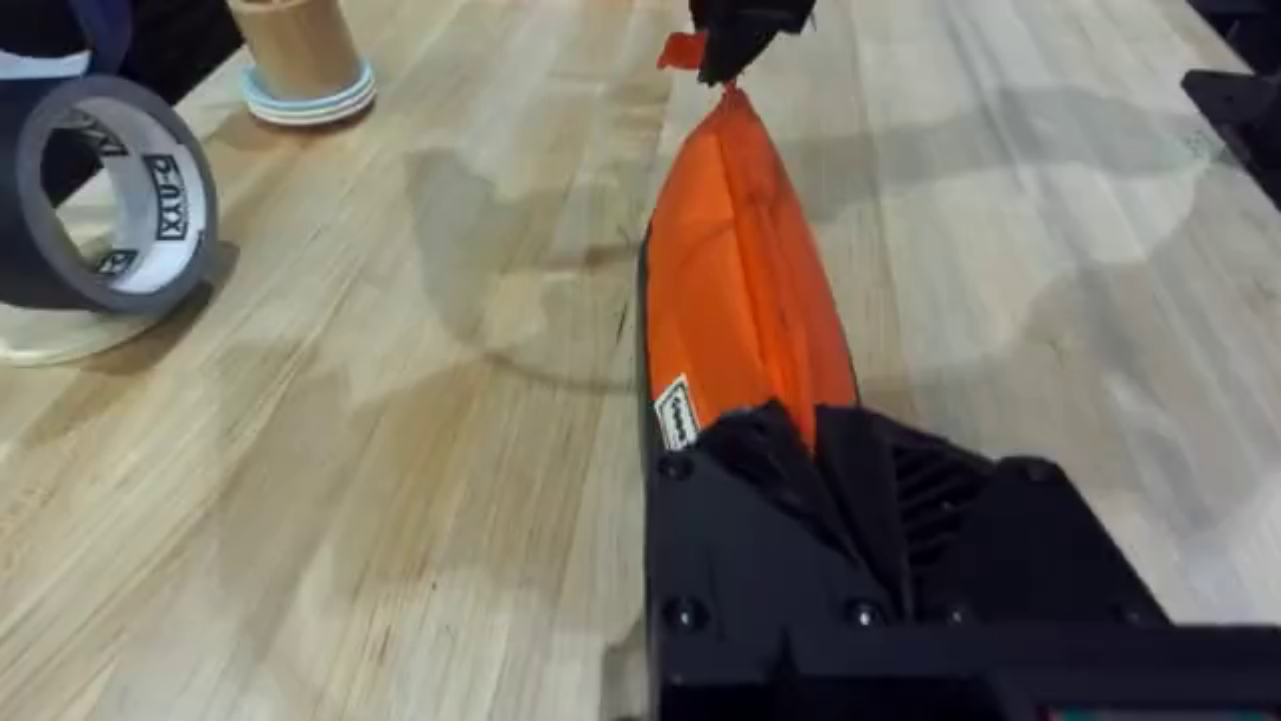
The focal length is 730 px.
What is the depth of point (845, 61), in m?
0.55
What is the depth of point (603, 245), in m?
0.39
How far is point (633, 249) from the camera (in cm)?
39.1
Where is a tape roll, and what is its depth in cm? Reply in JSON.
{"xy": [131, 281], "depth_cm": 31.9}
